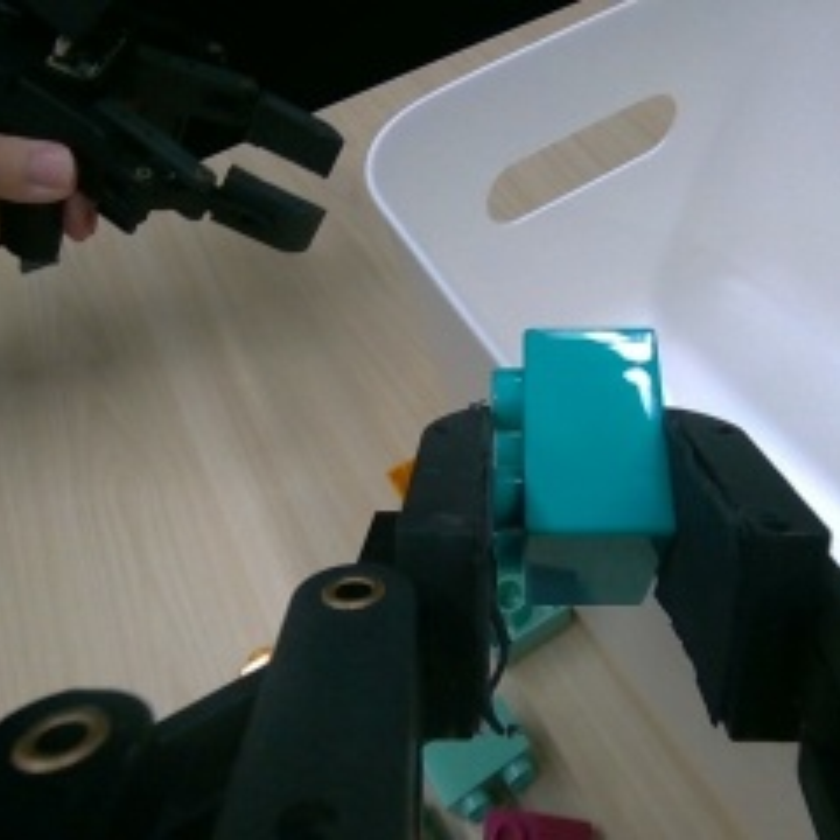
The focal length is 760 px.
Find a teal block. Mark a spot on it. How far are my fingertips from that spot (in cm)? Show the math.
Where the fingertips would meet: pixel (569, 463), depth ≈ 11.2 cm
Teal block: pixel (481, 768), depth ≈ 22.9 cm
Forward = object depth − fingertip depth = 22.9 − 11.2 = 11.7 cm
Right of the fingertips ≈ -1.7 cm
Down from the fingertips ≈ 9.9 cm
Straight-line distance = √(forward² + right² + down²) = √(11.7² + (-1.7)² + 9.9²) = 15.4 cm
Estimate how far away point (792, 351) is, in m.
0.333
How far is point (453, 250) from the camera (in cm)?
26.5
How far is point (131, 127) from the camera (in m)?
0.275
